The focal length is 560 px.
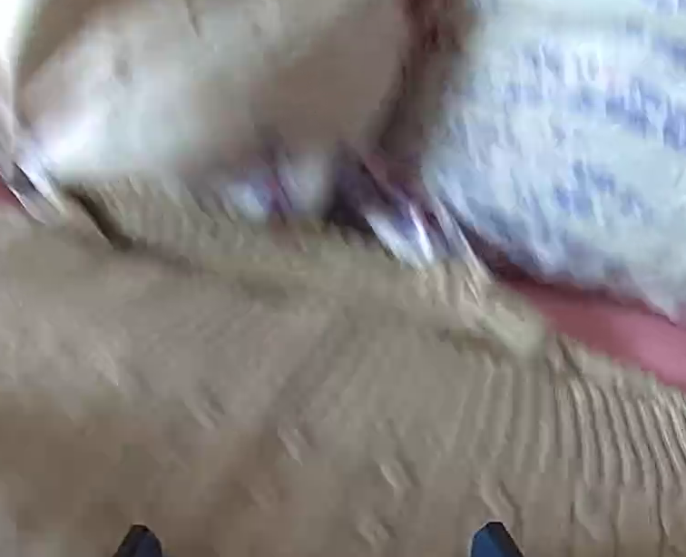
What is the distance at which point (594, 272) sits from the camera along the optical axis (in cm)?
21.6

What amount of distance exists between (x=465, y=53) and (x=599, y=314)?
12.3 centimetres

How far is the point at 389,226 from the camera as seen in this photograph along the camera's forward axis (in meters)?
0.229

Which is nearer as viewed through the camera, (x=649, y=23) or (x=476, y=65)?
(x=649, y=23)

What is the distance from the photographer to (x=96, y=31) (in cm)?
19.5

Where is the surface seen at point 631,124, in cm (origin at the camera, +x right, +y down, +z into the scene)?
(10.8, -6.3, 18.8)

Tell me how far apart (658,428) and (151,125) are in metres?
0.220

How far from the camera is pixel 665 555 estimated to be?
5.05 inches

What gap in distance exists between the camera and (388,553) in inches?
4.84

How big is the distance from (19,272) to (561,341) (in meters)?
0.221

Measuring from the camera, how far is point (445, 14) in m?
0.217

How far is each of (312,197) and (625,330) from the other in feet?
0.469

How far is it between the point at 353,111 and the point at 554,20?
0.294ft

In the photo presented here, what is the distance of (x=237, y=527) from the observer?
123 mm

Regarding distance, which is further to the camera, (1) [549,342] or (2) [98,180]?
(2) [98,180]

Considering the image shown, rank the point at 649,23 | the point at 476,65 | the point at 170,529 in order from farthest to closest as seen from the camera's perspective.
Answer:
the point at 476,65
the point at 649,23
the point at 170,529

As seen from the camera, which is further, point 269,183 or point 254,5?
point 269,183

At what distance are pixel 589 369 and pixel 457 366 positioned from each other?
53 millimetres

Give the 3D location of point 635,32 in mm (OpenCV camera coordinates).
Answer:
(109, -100, 177)

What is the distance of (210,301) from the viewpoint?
0.201 meters

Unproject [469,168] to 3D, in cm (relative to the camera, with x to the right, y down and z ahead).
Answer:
(5.1, -4.6, 22.0)

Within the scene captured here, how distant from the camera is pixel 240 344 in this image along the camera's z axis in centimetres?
18.0

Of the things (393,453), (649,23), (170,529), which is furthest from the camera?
(649,23)
